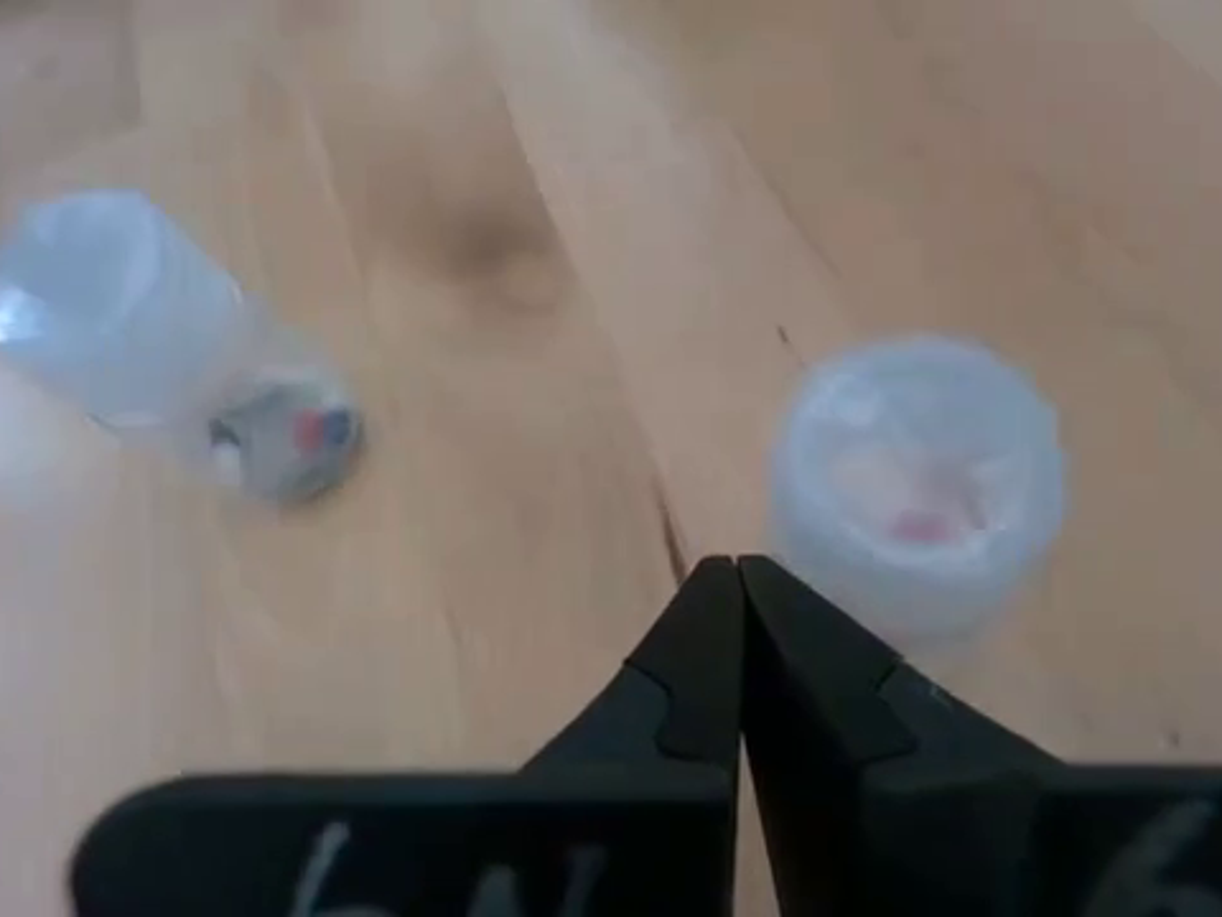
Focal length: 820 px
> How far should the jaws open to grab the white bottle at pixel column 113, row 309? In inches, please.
1.3
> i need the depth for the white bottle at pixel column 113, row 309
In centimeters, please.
12.4
